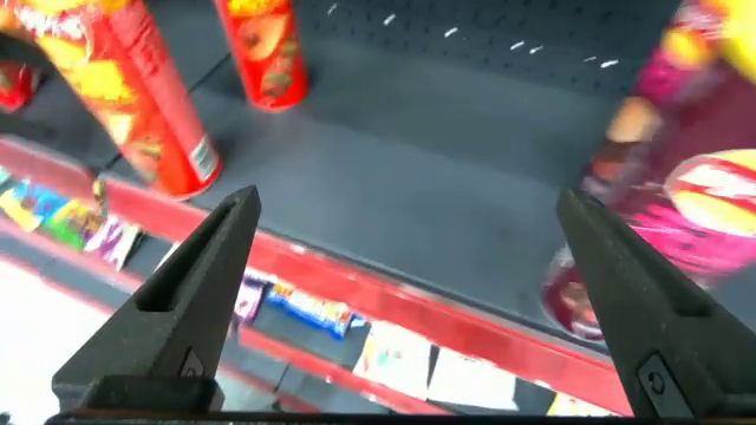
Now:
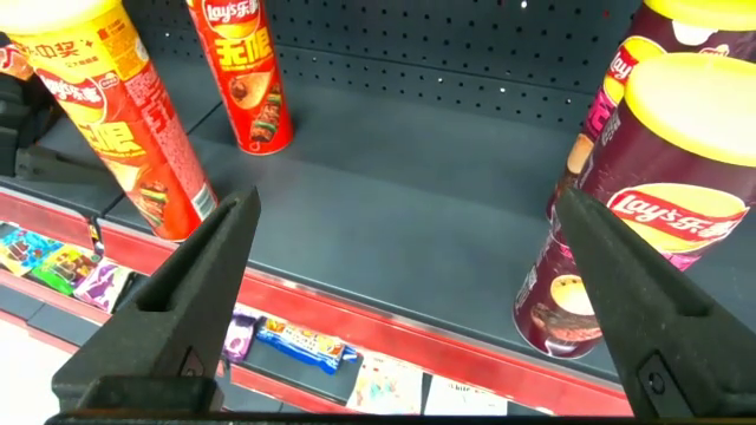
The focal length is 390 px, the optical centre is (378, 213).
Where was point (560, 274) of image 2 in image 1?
hidden
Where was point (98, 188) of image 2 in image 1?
[100, 140]
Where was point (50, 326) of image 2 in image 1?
[64, 279]
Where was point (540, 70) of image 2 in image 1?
[582, 27]
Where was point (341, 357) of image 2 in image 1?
[349, 323]
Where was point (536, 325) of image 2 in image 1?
[566, 305]
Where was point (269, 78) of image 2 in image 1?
[284, 24]
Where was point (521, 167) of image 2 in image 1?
[552, 134]
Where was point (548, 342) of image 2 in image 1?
[577, 324]
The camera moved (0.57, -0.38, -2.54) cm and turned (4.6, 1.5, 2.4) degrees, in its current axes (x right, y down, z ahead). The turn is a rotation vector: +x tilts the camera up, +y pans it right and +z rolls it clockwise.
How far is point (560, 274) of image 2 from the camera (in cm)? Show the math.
Match in image 1: hidden, so can't triangulate
Depth by eye: about 22.9 cm
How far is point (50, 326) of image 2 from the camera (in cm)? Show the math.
Match in image 1: (64, 279)
Lens distortion: small
With the camera's turn undone = (64, 279) rotated by (-4.6, -1.5, -2.4) degrees = (45, 328)
Parallax in x = 45 - 50 = -5 px, too small to triangulate
Depth by eye: about 115.4 cm
